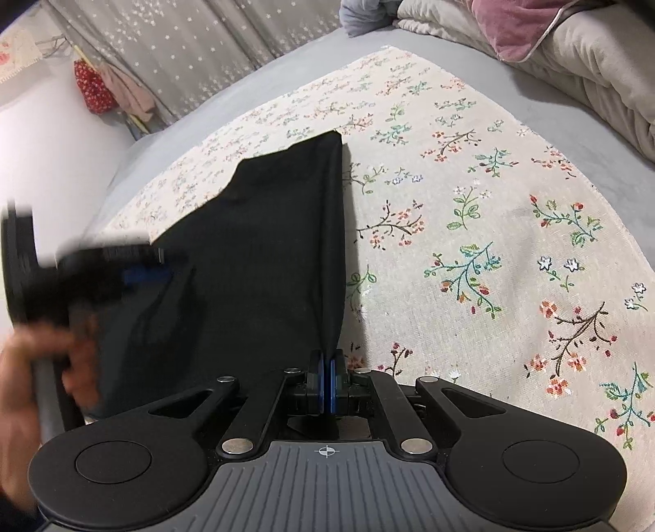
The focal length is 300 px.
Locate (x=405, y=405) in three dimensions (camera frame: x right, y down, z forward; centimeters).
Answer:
(1.9, 3.1, 7.4)

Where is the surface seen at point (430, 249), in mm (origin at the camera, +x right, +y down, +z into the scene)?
(62, -23, 189)

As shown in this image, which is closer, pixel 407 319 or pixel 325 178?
pixel 407 319

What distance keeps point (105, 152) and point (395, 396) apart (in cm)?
253.9

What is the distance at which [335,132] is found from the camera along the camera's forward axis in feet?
0.960

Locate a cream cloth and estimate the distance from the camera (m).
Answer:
[471, 213], 0.191 m

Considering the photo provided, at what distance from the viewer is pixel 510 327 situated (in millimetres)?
141

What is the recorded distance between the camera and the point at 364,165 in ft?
0.867

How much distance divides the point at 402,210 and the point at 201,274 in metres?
0.171

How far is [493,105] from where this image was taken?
0.770 ft

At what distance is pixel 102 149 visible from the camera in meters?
1.630

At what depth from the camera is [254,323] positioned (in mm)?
191

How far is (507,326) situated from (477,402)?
0.283ft

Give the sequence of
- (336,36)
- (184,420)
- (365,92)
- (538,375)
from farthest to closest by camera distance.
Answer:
1. (336,36)
2. (365,92)
3. (538,375)
4. (184,420)

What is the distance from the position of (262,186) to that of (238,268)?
9.8 cm

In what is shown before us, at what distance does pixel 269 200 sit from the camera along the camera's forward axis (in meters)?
0.260

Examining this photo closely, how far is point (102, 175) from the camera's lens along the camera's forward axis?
1606 mm

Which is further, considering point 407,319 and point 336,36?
point 336,36

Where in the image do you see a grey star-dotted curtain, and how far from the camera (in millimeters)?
(197,53), 1568 millimeters
